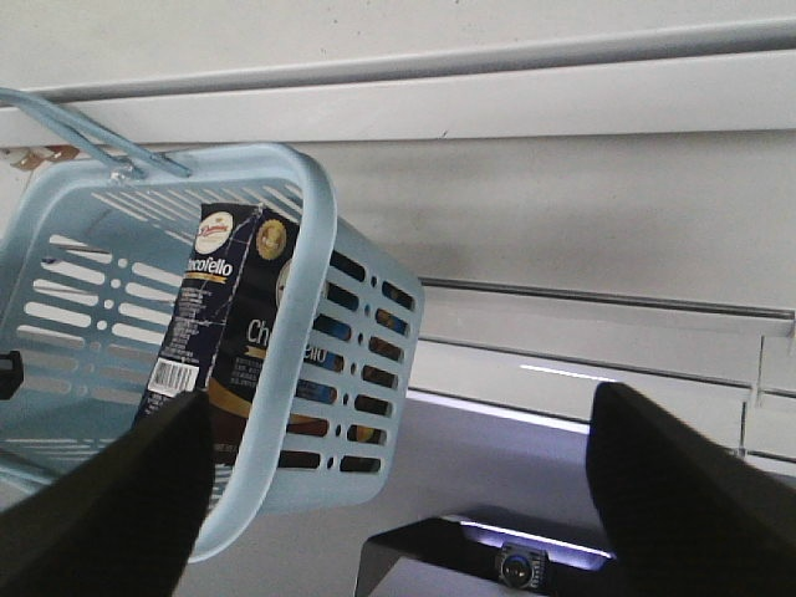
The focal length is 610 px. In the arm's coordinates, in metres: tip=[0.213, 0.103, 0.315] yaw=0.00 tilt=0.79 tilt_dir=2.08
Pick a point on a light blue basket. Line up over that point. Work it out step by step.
Light blue basket: pixel (95, 249)
Spot straight below the gripper: (612, 458)
Offset right in the picture ≈ -0.325 m
Offset up in the picture ≈ 0.141 m
Picture right, in the arm's axes = (cos(yaw), sin(yaw)) = (cos(0.00), sin(0.00)) = (1.000, 0.000)
Picture up, in the arm's axes = (-sin(yaw), cos(yaw)) = (0.000, 1.000)
Move = offset right × picture right + offset up × picture up = -0.325 × (1.000, 0.000) + 0.141 × (0.000, 1.000) = (-0.325, 0.141) m
New position = tip + move = (0.213, 0.103) + (-0.325, 0.141) = (-0.112, 0.244) m
Length of the move = √((-0.325)² + 0.141²) = 0.354 m
Lined up before moving (within 0.02 m)? 0.354 ≥ 0.02, so no
